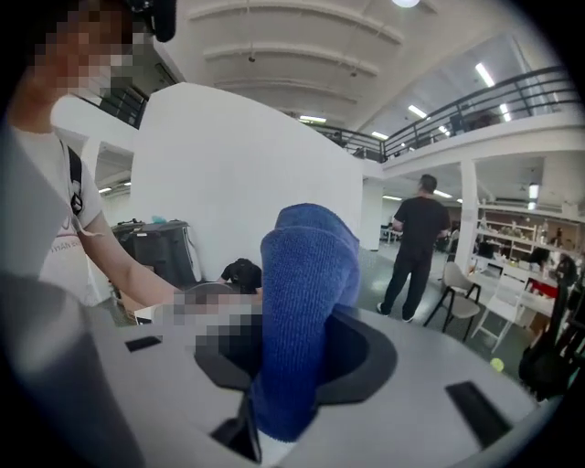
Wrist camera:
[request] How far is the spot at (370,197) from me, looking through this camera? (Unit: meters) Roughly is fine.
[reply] 4.67 m
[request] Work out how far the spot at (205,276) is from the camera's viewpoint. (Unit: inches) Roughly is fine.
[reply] 69 in
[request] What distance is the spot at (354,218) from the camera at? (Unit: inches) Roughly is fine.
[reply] 80 in
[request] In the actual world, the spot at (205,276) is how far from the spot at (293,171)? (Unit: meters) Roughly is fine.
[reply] 1.97 m
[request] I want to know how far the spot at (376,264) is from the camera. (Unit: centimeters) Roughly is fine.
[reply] 331 cm
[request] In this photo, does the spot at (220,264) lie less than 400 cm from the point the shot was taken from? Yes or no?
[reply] yes
